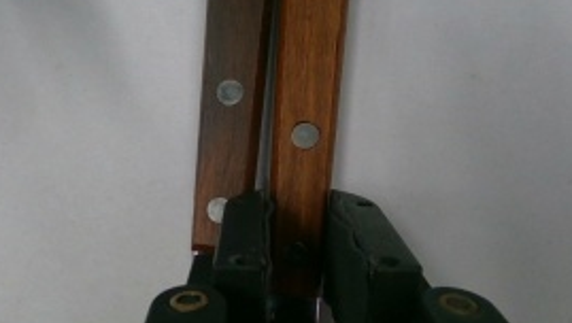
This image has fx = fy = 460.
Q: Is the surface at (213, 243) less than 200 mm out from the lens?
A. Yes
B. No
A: A
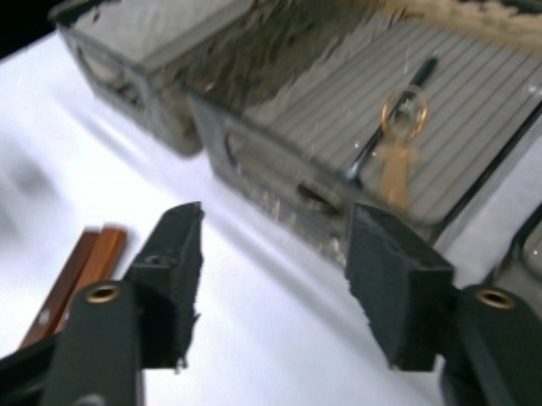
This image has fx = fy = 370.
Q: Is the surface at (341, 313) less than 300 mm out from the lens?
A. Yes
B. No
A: A
